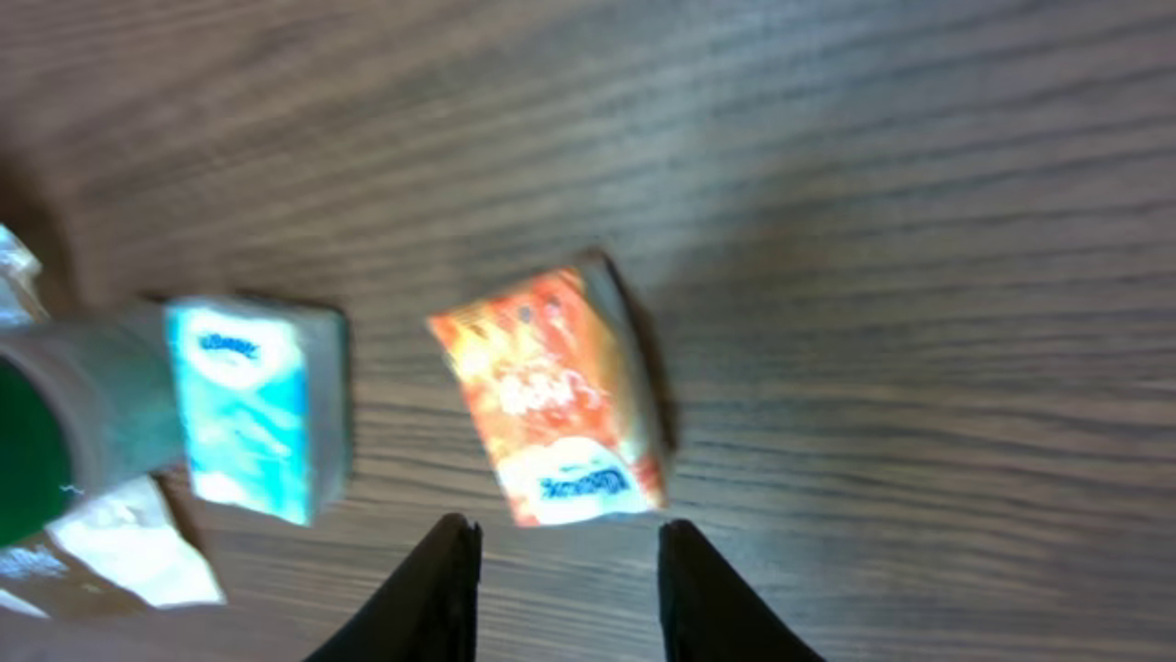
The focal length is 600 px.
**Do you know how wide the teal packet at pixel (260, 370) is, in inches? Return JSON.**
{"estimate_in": 2}

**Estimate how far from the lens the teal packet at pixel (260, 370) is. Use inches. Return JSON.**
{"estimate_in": 8}

